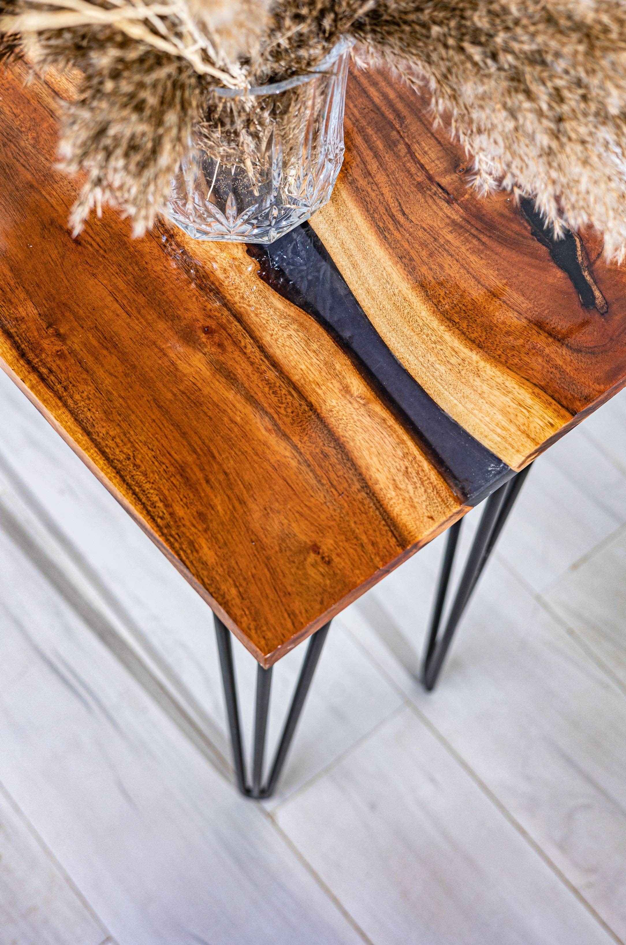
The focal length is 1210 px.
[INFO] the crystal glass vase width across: 5 inches
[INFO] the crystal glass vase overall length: 7 inches
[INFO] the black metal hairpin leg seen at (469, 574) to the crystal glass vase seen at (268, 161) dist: 20 inches
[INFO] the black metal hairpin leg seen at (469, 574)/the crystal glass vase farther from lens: the black metal hairpin leg
